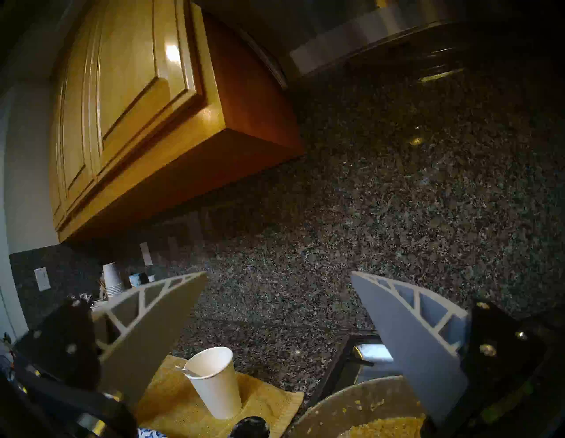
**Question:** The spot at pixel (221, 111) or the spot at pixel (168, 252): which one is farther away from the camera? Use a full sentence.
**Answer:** Between the spot at pixel (221, 111) and the spot at pixel (168, 252), the greater distance from the camera belongs to the spot at pixel (168, 252).

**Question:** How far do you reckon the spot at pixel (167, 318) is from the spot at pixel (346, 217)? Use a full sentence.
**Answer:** Taking depth into account, the spot at pixel (167, 318) and the spot at pixel (346, 217) are 460 millimetres apart.

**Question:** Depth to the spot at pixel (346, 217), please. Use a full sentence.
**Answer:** The camera sees the spot at pixel (346, 217) at a depth of 491 millimetres.

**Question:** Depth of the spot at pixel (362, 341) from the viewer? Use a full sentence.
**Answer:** From the viewpoint of this photo, the spot at pixel (362, 341) is 422 millimetres away.

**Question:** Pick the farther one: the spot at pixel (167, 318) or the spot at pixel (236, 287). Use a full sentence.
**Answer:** Of the spot at pixel (167, 318) and the spot at pixel (236, 287), the camera is farther from the spot at pixel (236, 287).

